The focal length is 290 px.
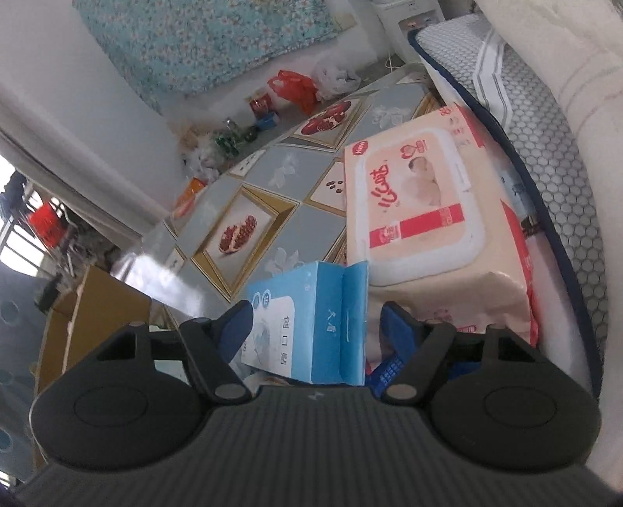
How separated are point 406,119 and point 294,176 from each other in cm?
14.2

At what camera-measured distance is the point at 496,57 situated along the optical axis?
0.621ft

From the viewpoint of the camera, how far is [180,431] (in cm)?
4.4

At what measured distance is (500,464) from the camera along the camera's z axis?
0.106ft

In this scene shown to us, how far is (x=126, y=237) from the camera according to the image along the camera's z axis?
143.6 cm

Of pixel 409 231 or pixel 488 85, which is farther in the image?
pixel 488 85

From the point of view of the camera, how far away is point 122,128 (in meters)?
1.333

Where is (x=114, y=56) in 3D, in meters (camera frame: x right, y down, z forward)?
(-1.174, -1.101, 1.084)

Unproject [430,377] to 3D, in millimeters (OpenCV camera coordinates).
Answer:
(28, 32, 63)

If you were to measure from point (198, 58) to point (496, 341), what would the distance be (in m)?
1.710

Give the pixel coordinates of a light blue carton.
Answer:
[311,332]

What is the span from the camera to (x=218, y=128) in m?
1.618

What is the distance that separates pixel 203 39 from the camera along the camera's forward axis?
3.758ft

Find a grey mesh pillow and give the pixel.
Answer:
(545, 156)

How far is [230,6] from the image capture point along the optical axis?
1.019 metres

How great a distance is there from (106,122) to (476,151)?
1.834m

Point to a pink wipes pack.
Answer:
(424, 218)

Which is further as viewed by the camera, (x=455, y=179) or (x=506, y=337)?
(x=455, y=179)

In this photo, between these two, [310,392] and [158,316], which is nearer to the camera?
[310,392]

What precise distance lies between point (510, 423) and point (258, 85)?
5.605ft
